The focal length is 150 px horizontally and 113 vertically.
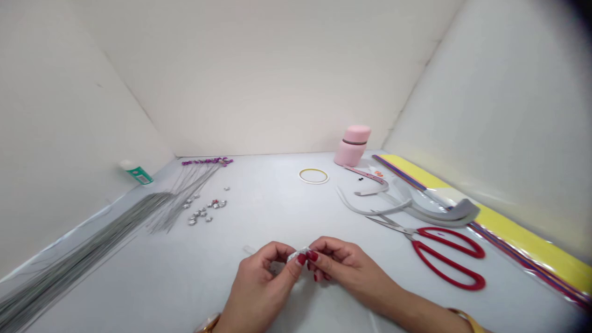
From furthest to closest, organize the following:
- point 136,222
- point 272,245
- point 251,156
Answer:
point 251,156, point 136,222, point 272,245

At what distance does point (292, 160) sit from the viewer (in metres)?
0.519

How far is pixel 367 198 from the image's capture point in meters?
0.379

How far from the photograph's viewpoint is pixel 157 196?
1.070 ft

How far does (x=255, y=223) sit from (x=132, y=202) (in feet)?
1.018

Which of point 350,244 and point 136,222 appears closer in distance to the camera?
point 350,244

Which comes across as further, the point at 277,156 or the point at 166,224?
the point at 277,156

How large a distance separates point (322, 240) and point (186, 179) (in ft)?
1.345

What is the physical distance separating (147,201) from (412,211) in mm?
615

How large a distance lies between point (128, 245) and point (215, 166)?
303mm

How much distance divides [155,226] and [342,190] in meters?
0.431

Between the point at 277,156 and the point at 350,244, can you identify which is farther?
the point at 277,156

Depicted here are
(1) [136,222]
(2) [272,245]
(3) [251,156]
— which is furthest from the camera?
(3) [251,156]

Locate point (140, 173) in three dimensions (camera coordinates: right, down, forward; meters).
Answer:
(-0.402, 0.023, 0.328)

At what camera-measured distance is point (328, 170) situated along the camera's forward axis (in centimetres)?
47.6

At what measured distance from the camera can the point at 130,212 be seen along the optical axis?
27.6 cm

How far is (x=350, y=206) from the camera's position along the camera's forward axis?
35.3cm

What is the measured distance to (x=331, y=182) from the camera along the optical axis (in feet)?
1.405

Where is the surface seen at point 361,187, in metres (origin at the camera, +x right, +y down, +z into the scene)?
(0.172, 0.073, 0.416)

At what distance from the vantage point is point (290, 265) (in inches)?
6.84

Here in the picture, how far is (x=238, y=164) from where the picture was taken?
0.476 m

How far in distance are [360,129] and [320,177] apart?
0.208m

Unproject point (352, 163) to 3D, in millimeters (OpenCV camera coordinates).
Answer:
(182, -14, 504)
